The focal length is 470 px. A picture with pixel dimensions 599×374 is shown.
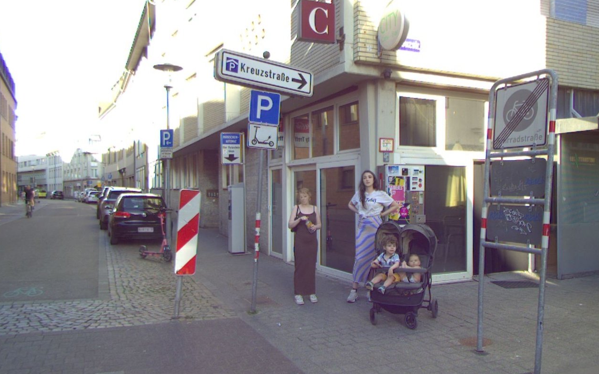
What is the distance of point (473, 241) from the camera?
451 cm

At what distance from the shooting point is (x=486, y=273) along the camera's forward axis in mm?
7926

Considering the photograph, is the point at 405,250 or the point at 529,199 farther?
the point at 529,199

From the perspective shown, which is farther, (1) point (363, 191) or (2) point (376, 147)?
(2) point (376, 147)

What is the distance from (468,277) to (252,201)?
19.3 feet

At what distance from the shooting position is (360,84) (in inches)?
277

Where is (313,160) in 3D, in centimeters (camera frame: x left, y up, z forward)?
(-27, 47, 866)

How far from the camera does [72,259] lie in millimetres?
10080

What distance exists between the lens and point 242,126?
6242 millimetres

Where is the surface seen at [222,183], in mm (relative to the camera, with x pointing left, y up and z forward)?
(2599, 125, 15815)

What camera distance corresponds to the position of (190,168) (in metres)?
20.7

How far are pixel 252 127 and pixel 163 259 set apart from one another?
1.96 metres

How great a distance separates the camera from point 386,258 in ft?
17.9

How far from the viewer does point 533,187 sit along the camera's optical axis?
8471 millimetres

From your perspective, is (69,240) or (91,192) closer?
(69,240)

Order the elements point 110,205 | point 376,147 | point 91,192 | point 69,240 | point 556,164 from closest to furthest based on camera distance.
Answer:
1. point 376,147
2. point 556,164
3. point 69,240
4. point 110,205
5. point 91,192

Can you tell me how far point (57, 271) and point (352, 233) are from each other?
558cm

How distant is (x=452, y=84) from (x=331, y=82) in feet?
7.42

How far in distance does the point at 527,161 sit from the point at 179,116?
46.2ft

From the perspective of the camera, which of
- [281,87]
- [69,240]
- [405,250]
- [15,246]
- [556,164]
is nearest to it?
[405,250]

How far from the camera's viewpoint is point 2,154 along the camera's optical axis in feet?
162

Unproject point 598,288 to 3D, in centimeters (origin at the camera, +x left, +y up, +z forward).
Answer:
(-456, -149, 701)

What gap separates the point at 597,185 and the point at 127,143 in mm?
45503
